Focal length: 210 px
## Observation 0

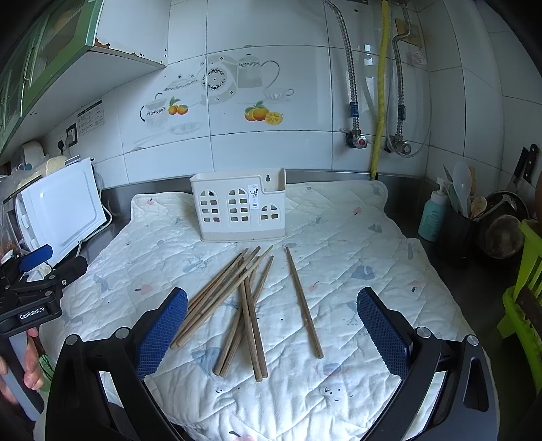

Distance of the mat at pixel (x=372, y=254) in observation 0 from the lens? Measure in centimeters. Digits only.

37.7

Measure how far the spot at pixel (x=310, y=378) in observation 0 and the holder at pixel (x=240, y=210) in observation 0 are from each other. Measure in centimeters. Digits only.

32.7

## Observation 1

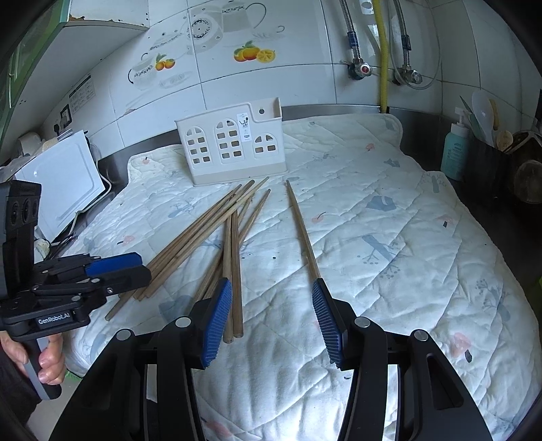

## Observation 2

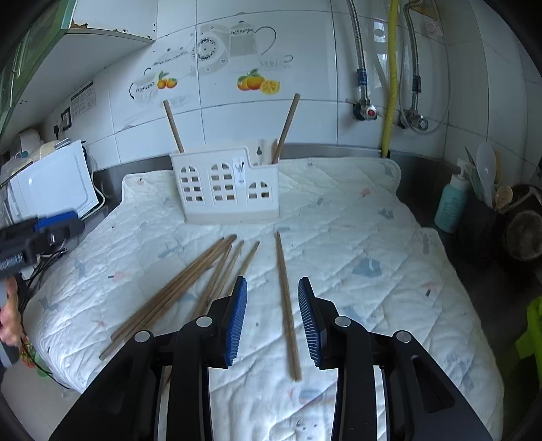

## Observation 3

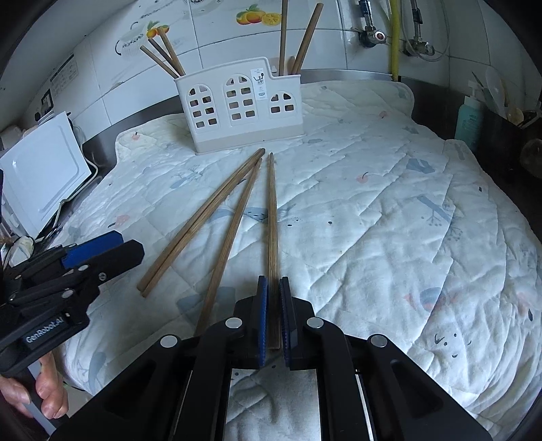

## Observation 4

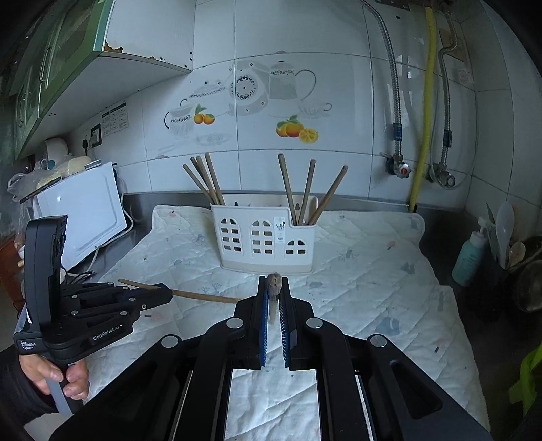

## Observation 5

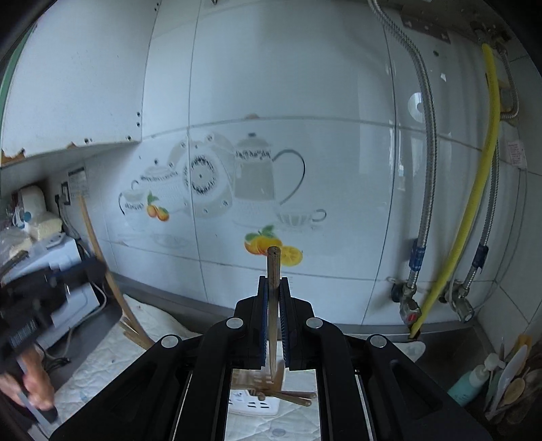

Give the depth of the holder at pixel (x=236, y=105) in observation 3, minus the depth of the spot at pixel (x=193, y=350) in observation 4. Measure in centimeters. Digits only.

20.5

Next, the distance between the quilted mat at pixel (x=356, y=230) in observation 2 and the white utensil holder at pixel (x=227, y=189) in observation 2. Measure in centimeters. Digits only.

23.7

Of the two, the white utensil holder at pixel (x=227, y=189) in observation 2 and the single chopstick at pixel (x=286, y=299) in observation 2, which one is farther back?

white utensil holder

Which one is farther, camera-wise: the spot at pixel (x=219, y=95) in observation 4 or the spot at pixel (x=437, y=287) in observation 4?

spot at pixel (x=219, y=95) in observation 4

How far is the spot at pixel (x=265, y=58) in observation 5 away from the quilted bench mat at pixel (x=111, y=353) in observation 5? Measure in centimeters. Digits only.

70.9

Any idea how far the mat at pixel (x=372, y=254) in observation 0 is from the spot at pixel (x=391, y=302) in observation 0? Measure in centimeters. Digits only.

12.7

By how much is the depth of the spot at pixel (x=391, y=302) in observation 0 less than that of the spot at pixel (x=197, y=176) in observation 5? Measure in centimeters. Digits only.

6.7

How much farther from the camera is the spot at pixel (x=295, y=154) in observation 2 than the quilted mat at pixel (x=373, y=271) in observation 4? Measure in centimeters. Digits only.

7.1

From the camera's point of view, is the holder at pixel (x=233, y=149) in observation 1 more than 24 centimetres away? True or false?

True.

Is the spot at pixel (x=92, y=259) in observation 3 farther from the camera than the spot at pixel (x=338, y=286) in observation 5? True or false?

False.

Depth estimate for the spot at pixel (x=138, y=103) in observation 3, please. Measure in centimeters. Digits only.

40.0

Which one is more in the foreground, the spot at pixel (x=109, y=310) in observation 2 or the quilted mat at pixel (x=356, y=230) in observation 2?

spot at pixel (x=109, y=310) in observation 2

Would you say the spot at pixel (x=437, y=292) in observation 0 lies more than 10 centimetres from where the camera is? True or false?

True.

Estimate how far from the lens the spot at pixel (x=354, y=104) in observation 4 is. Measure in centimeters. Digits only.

38.7

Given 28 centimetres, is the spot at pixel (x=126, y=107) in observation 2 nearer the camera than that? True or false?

False.

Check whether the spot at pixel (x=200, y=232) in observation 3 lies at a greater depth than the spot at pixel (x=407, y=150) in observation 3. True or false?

False.

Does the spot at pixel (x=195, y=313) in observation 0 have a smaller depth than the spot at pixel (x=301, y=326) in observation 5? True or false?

False.

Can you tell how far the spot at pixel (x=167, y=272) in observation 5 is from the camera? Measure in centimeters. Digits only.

43.5

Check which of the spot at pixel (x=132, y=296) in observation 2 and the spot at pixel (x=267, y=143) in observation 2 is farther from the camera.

spot at pixel (x=267, y=143) in observation 2

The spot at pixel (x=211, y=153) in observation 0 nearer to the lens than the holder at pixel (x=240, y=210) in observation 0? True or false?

False.

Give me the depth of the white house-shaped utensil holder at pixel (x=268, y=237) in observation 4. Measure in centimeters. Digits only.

37.6

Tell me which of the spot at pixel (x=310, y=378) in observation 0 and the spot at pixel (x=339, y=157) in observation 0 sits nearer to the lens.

spot at pixel (x=310, y=378) in observation 0

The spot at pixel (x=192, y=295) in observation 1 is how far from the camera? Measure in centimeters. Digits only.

18.7

